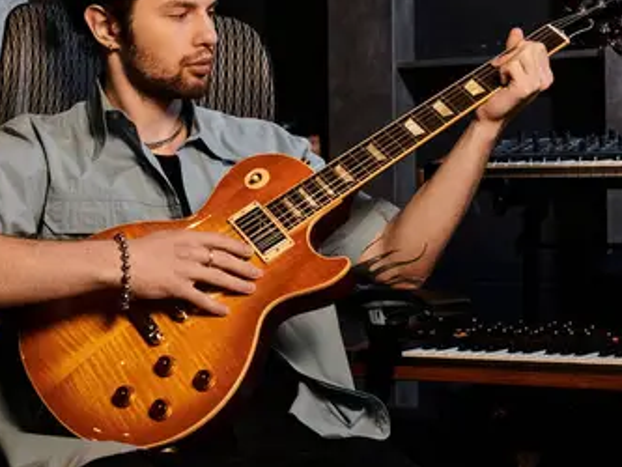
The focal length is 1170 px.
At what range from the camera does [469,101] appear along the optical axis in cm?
193

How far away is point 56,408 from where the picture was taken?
1.67 meters

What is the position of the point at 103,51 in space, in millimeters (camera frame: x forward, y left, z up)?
(2156, 383, 336)

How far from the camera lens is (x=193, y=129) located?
208cm

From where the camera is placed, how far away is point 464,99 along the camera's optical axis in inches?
76.0

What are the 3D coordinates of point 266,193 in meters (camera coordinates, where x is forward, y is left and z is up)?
(1.83, 0.07, 0.06)

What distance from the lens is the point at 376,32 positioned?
14.5 feet

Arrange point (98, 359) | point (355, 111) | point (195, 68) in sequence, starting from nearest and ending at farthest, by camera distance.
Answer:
point (98, 359), point (195, 68), point (355, 111)

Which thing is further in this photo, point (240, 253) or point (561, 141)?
point (561, 141)

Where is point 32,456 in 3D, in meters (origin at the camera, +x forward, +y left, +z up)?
(1.64, 0.38, -0.31)

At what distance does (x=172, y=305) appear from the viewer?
171cm

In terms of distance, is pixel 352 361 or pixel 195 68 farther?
pixel 352 361

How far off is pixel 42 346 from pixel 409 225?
2.12 ft

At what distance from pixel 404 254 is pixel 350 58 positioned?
2.56 meters

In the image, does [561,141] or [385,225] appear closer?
[385,225]

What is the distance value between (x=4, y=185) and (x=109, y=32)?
1.31 ft

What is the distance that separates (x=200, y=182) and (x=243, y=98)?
36 centimetres

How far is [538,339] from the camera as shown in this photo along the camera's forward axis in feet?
8.21

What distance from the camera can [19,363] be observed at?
1.84 m

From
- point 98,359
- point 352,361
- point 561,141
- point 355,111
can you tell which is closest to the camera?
point 98,359

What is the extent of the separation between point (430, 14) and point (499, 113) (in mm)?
2748

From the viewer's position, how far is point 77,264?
1690 mm

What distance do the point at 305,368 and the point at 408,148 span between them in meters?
0.39
